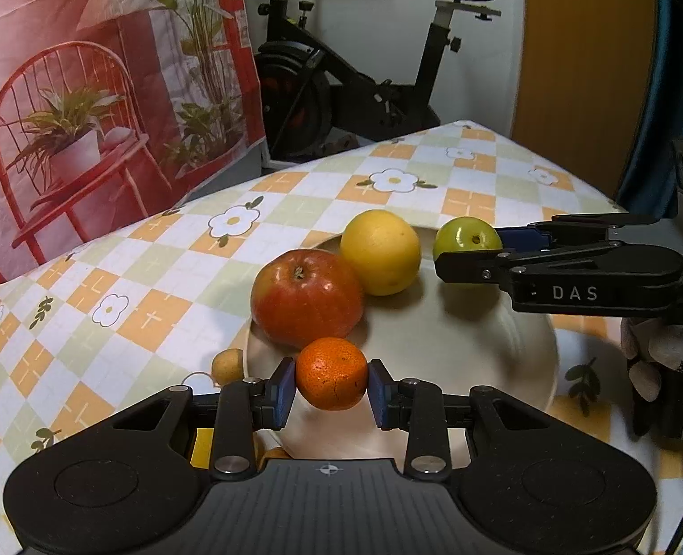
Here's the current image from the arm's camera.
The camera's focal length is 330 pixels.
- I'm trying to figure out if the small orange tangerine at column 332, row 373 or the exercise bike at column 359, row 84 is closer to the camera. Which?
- The small orange tangerine is closest.
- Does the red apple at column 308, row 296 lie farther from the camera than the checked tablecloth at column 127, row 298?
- No.
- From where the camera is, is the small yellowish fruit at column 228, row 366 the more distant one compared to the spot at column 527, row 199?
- No.
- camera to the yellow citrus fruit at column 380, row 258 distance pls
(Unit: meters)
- Estimated at 0.207 m.
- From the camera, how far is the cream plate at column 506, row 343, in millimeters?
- I'd estimate 200 mm.
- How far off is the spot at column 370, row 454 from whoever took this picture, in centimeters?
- I'd say 16.2 cm.
